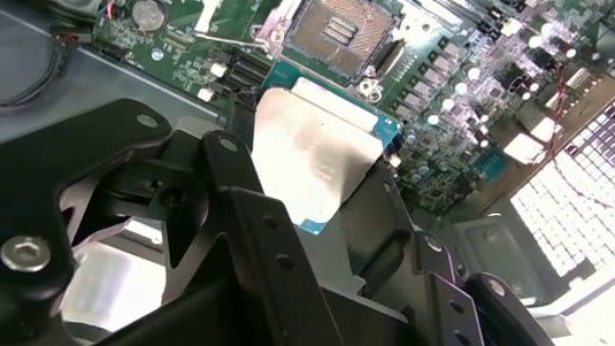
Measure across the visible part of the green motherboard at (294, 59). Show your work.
Real size ≈ 31.6 cm
Edge pixels: (118, 59), (596, 59)
Size in pixels = 596 − 118 = 478 px
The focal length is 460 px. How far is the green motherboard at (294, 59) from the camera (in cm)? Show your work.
Distance = focal length × real size ÷ size in pixels = 460 × 31.6 ÷ 478 = 30.4 cm
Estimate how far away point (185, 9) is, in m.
0.29
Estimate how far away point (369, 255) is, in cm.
13.3
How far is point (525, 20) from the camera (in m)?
0.27
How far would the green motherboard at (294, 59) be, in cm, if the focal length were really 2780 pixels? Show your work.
Distance = focal length × real size ÷ size in pixels = 2780 × 31.6 ÷ 478 = 183.8 cm
